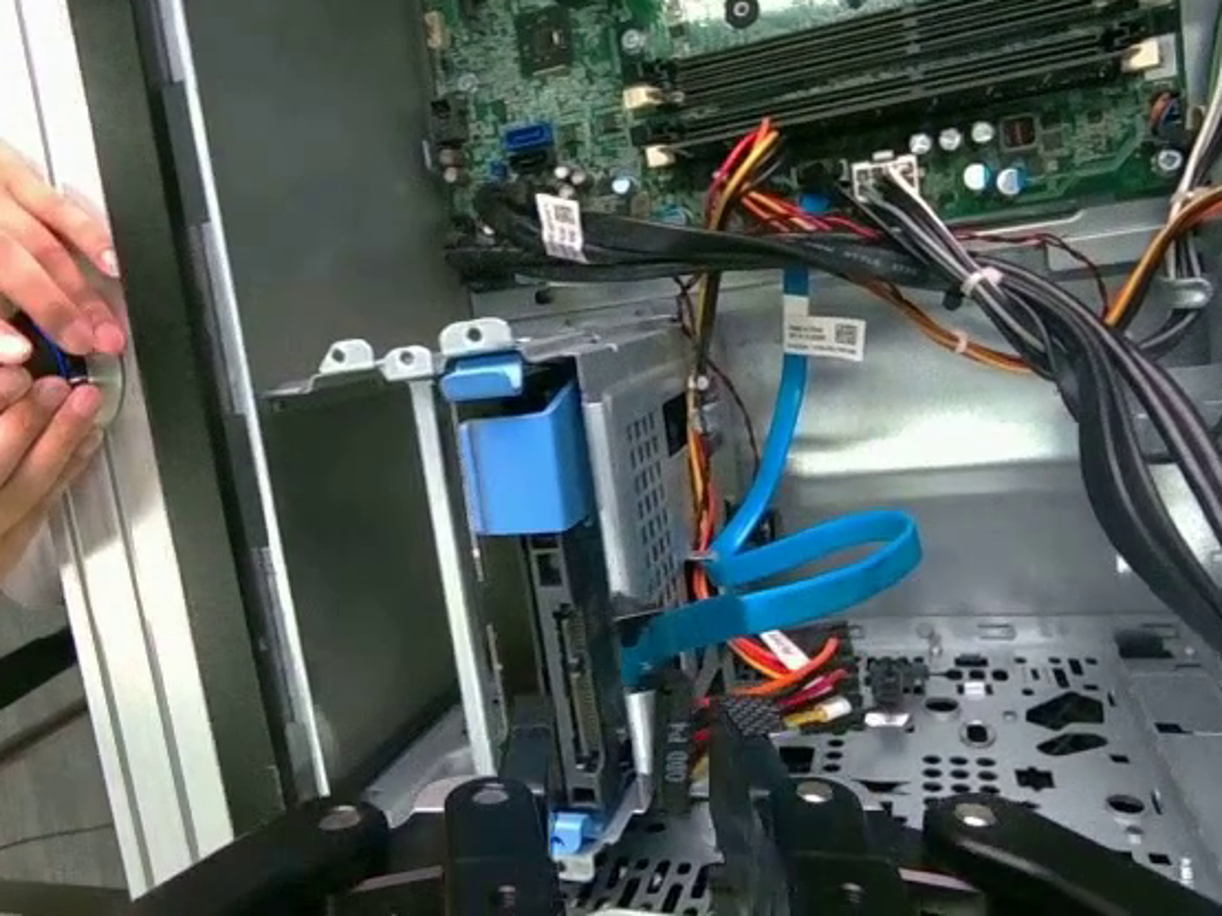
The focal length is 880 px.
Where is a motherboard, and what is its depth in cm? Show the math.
Pixel: (961, 23)
Edges: (426, 40), (1179, 40)
Apparent span = 1179 - 426 = 753 px
Real span: about 24.7 cm
Distance from the camera = focal length * real span / apparent span = 880 * 24.7 / 753 = 28.9 cm
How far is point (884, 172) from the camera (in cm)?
26.0
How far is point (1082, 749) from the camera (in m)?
0.238
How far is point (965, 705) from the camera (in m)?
0.271
